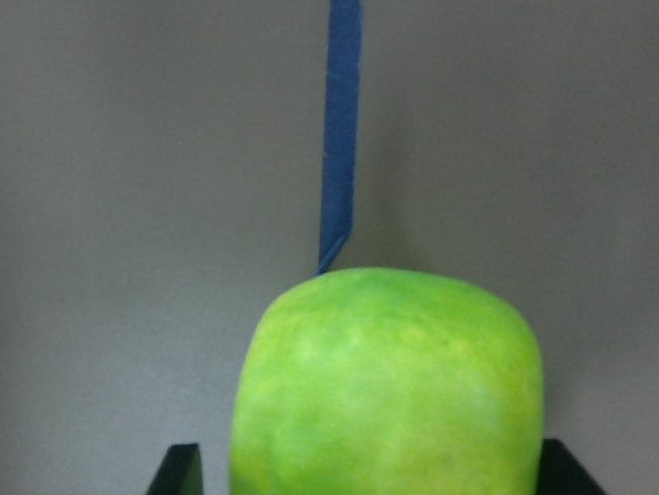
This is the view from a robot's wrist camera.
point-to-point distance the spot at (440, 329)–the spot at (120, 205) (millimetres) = 117
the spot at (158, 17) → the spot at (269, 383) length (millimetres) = 119
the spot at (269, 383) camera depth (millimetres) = 144
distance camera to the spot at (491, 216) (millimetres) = 180
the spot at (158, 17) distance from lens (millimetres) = 186
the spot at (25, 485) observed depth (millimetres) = 225
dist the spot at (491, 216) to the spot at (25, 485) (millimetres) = 194
